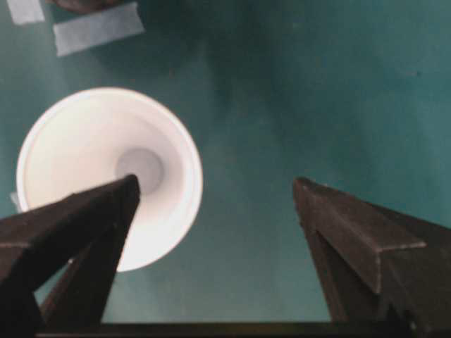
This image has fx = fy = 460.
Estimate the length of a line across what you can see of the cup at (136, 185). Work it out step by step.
Physical size ~ 8.2 cm
Endpoints: (35, 122), (193, 221)
Size in the image = sqrt((193 - 35)**2 + (221 - 122)**2) = 186 px
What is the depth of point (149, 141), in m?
0.26
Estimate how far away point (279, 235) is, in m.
0.28
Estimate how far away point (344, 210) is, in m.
0.11
